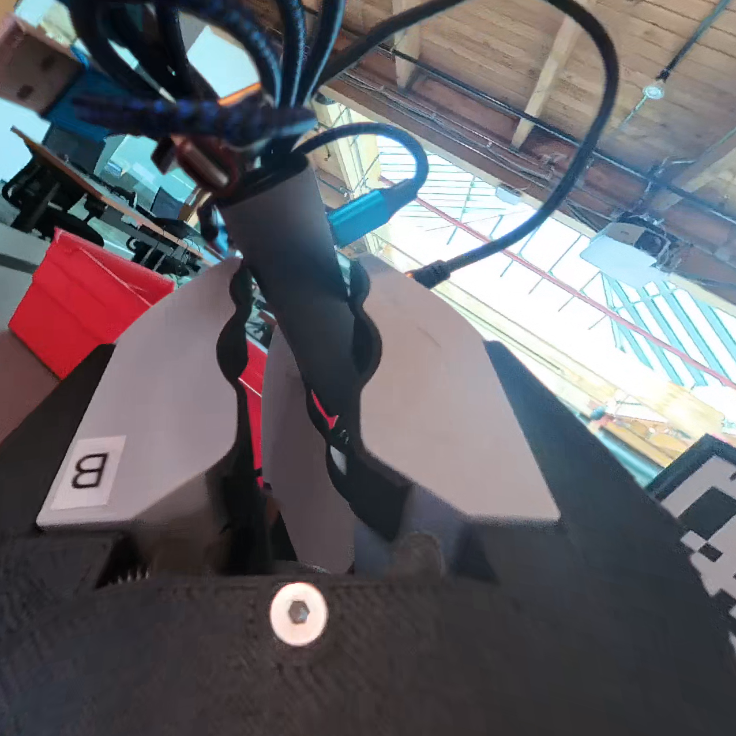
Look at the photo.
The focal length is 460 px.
| farther from lens, the point at x=392, y=468 or the point at x=333, y=329 | point at x=333, y=329 |
| distance camera to the point at x=117, y=270 (inches) | 18.2 |
| the point at x=402, y=401 or the point at x=299, y=248 farther away | point at x=299, y=248 |
| distance from camera to the point at x=139, y=7 (inches) | 2.8 |
| the point at x=117, y=430 z distance from camera (inches) | 3.0 |
